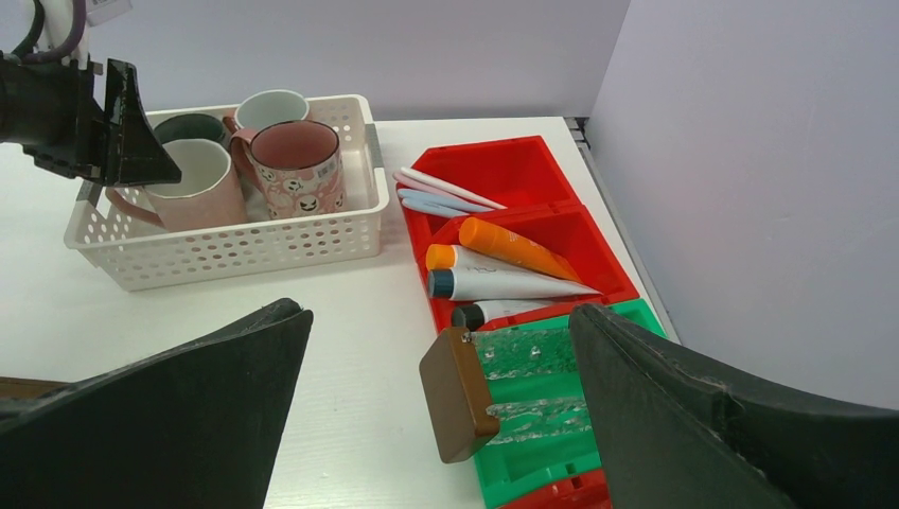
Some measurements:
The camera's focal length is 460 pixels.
Could you estimate how far the pink patterned mug at 292,151 is from the camera?
(1) 18 inches
(2) 8 inches
(1)
I want to know how far the white basket is from the camera.
(1) 51 inches
(2) 29 inches
(3) 10 inches
(4) 17 inches
(4)
Hey, how wide's the pink patterned mug at 292,151?
(1) 8 inches
(2) 3 inches
(3) 5 inches
(2)
